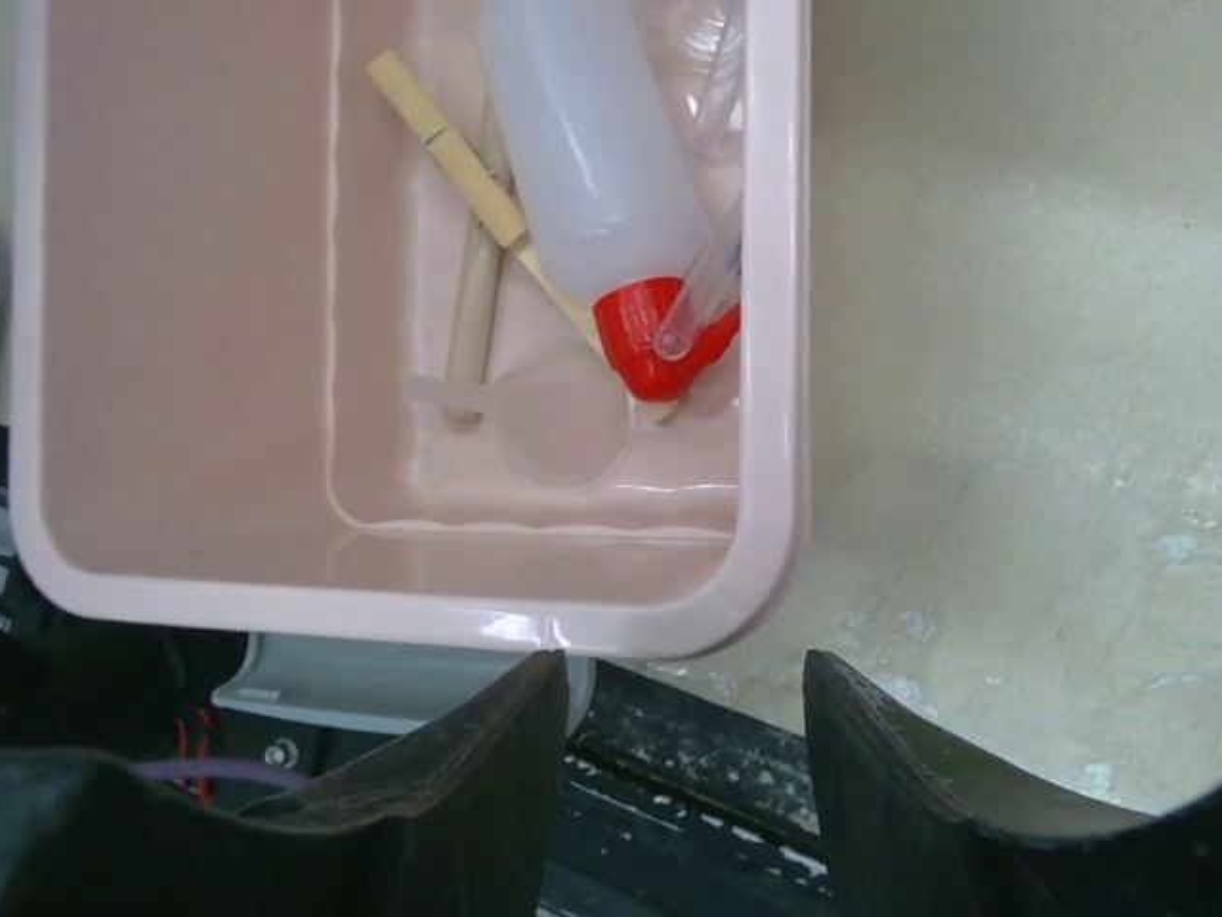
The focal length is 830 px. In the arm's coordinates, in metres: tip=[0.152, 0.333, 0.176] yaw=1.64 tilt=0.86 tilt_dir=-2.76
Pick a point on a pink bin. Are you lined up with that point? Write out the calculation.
Pink bin: at (247, 497)
Going straight down, the gripper lands at: (712, 657)
Offset right in the picture ≈ -0.185 m
Offset up in the picture ≈ 0.037 m
Picture right, in the arm's axes = (cos(yaw), sin(yaw)) = (cos(1.64), sin(1.64)) = (-0.069, 0.998)
Picture up, in the arm's axes = (-sin(yaw), cos(yaw)) = (-0.998, -0.069)
Move = offset right * picture right + offset up * picture up = -0.185 * (-0.069, 0.998) + 0.037 * (-0.998, -0.069) = (-0.024, -0.187) m
Target = tip + move = (0.152, 0.333) + (-0.024, -0.187) = (0.128, 0.146) m
Distance to move = sqrt((-0.024)^2 + (-0.187)^2) = 0.189 m
Lined up (within 0.02 m)? 0.189 >= 0.02, so no
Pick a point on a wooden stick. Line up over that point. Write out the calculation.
Wooden stick: at (495, 209)
Going straight down, the gripper lands at: (712, 657)
Offset right in the picture ≈ -0.121 m
Offset up in the picture ≈ 0.149 m
Picture right, in the arm's axes = (cos(yaw), sin(yaw)) = (cos(1.64), sin(1.64)) = (-0.069, 0.998)
Picture up, in the arm's axes = (-sin(yaw), cos(yaw)) = (-0.998, -0.069)
Move = offset right * picture right + offset up * picture up = -0.121 * (-0.069, 0.998) + 0.149 * (-0.998, -0.069) = (-0.140, -0.131) m
Target = tip + move = (0.152, 0.333) + (-0.140, -0.131) = (0.012, 0.202) m
Distance to move = sqrt((-0.140)^2 + (-0.131)^2) = 0.192 m
Lined up before the move (within 0.02 m)? 0.192 >= 0.02, so no
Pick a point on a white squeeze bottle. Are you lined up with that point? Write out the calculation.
White squeeze bottle: at (613, 205)
Going straight down, the gripper lands at: (712, 657)
Offset right in the picture ≈ -0.059 m
Offset up in the picture ≈ 0.131 m
Picture right, in the arm's axes = (cos(yaw), sin(yaw)) = (cos(1.64), sin(1.64)) = (-0.069, 0.998)
Picture up, in the arm's axes = (-sin(yaw), cos(yaw)) = (-0.998, -0.069)
Move = offset right * picture right + offset up * picture up = -0.059 * (-0.069, 0.998) + 0.131 * (-0.998, -0.069) = (-0.127, -0.068) m
Target = tip + move = (0.152, 0.333) + (-0.127, -0.068) = (0.025, 0.265) m
Distance to move = sqrt((-0.127)^2 + (-0.068)^2) = 0.144 m
Lined up (within 0.02 m)? 0.144 >= 0.02, so no
